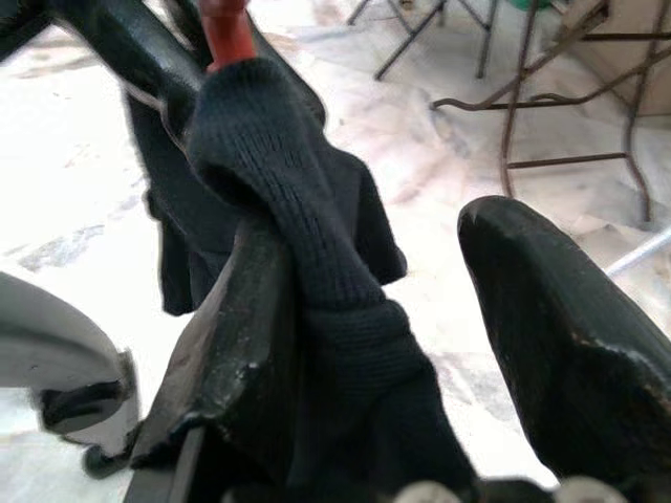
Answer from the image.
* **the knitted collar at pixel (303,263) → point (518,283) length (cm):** 3.7
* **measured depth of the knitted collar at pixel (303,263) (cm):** 7.3
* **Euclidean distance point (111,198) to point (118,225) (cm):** 8.4
